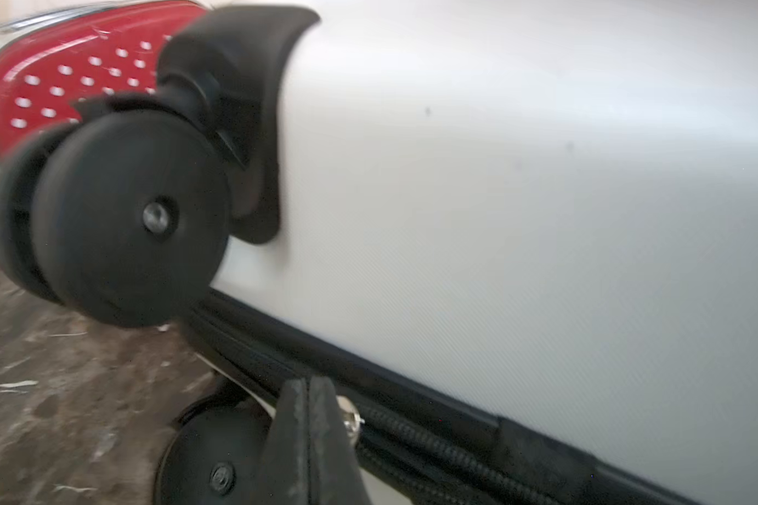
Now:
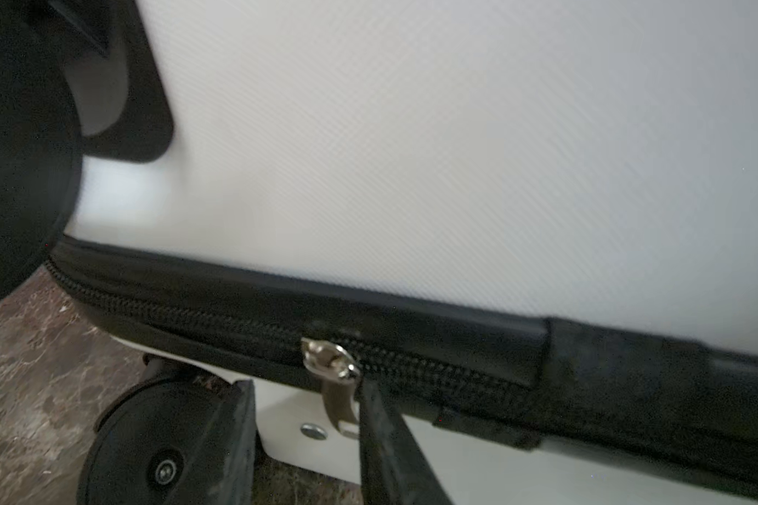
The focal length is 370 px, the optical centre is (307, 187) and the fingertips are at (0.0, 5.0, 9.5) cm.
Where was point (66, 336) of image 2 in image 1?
[167, 391]
